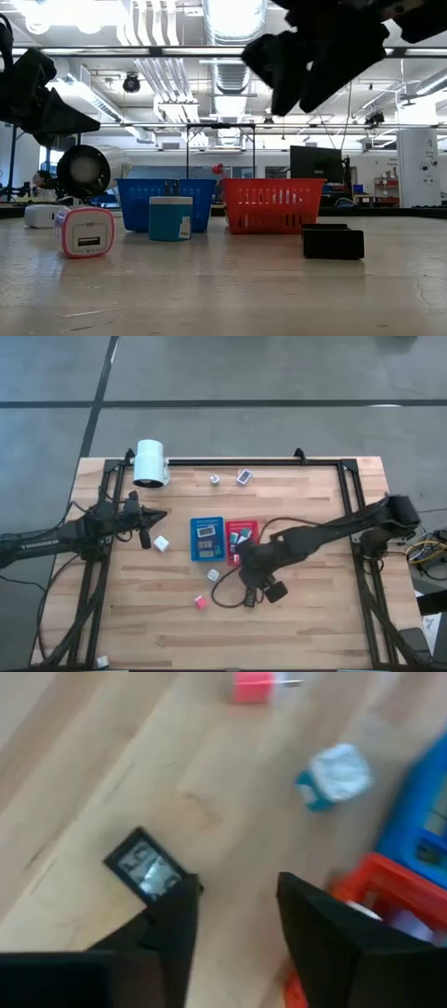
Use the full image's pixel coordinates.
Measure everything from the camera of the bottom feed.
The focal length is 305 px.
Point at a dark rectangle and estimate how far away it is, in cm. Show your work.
Pixel: (146, 870)
Endpoints: (127, 885), (162, 849)
Size in pixels = √((162 − 127)² + (885 − 849)²) = 50 px
Actual size ≈ 3.4 cm
Distance from the camera = focal length × actual size ÷ size in pixels = 305 × 3.4 ÷ 50 = 20.7 cm
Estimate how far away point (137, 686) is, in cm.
23.5
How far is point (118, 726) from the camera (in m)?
0.230
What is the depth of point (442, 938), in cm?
19.8
